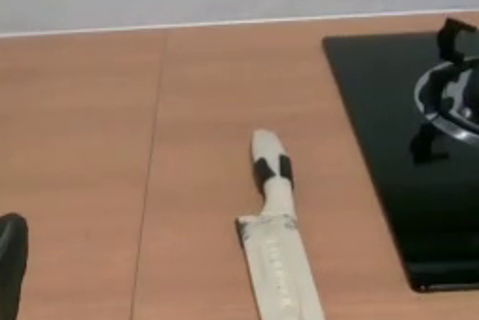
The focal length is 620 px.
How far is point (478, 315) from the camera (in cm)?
39.6
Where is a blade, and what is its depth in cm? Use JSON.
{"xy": [283, 281], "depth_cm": 41.0}
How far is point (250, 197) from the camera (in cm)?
50.6
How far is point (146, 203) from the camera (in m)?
0.51
